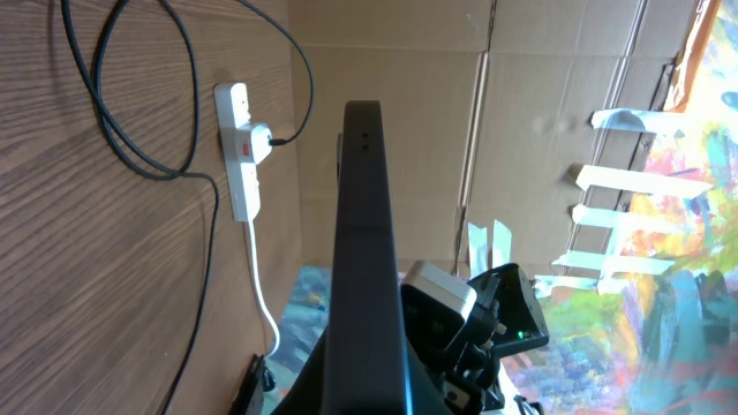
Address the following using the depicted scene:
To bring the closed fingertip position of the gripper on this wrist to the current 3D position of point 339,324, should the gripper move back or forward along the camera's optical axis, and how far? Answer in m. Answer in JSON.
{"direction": "back", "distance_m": 0.026}

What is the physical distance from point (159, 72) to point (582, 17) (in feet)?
2.711

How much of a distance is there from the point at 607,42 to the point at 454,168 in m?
0.423

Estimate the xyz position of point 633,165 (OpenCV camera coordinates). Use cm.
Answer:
(64.9, -10.5, 91.4)

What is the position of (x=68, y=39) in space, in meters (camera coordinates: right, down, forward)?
(-0.210, -0.117, 0.258)

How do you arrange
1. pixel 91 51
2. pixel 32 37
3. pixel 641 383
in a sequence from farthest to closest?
pixel 641 383
pixel 91 51
pixel 32 37

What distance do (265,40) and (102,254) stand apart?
508 millimetres

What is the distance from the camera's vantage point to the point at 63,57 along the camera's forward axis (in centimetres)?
26.9

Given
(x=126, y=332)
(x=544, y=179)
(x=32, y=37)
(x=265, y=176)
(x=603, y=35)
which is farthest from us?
(x=544, y=179)

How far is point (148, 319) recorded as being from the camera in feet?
1.239

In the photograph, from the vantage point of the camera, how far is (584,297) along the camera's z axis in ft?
3.584

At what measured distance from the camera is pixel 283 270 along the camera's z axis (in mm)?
872

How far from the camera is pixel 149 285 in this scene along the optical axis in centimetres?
37.7

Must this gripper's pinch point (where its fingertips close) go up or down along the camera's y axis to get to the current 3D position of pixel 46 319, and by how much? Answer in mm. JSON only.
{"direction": "down", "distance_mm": 46}

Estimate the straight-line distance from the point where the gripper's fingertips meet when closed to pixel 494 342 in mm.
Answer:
228

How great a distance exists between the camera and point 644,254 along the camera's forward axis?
101.8 cm

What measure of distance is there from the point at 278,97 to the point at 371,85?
226 mm

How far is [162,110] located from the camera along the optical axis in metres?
0.387

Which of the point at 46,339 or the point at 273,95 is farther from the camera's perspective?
the point at 273,95

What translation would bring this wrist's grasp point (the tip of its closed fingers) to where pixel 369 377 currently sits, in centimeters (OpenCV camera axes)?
(0.1, -0.6, -3.3)

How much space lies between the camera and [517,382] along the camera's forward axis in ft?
4.113

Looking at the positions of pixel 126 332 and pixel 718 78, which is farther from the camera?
pixel 718 78

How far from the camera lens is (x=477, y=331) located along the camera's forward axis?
0.216 metres

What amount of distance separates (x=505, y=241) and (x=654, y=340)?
60.9cm

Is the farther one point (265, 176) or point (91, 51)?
point (265, 176)

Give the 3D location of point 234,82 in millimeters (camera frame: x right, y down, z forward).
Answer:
(-203, -189, 560)

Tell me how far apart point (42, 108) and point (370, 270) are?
0.296 metres
